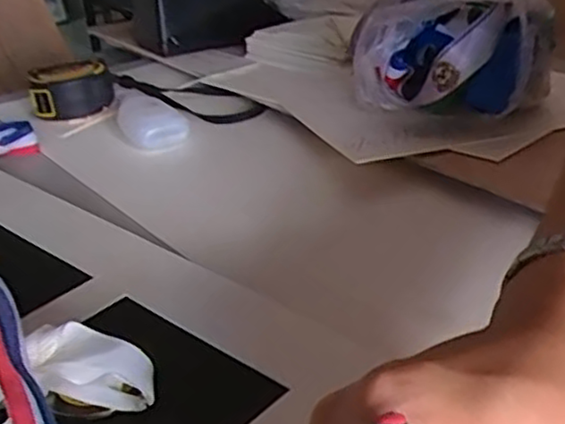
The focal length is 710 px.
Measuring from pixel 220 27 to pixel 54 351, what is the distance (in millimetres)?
488

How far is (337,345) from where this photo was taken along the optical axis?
1.181 ft

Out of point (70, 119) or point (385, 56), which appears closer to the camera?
point (385, 56)

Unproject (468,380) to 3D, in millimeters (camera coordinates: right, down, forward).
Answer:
(44, 40, 169)

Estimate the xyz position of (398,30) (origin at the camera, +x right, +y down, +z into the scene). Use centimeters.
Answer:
(7.9, -12.3, 48.3)

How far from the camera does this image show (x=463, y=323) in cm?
36.4

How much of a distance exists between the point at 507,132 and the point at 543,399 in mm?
333

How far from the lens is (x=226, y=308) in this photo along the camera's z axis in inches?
13.34

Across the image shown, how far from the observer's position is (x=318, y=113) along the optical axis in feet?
1.78

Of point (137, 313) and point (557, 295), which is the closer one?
point (557, 295)

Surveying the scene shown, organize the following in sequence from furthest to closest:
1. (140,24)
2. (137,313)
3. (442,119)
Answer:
(140,24) → (442,119) → (137,313)

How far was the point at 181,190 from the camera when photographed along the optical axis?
0.54 metres

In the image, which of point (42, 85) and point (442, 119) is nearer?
point (442, 119)

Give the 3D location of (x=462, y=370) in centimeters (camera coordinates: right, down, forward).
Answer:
(4.4, 3.9, 17.2)

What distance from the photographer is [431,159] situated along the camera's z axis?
44.8 centimetres

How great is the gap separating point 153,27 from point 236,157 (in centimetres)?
24.3

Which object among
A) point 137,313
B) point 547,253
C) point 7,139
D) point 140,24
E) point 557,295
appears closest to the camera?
point 557,295

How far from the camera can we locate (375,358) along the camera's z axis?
14.33 inches

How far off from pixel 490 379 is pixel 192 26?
0.58 m

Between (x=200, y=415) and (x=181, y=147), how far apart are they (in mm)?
292

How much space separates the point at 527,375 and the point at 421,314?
197 millimetres

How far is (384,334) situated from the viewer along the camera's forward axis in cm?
36.5

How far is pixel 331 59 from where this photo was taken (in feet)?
2.00
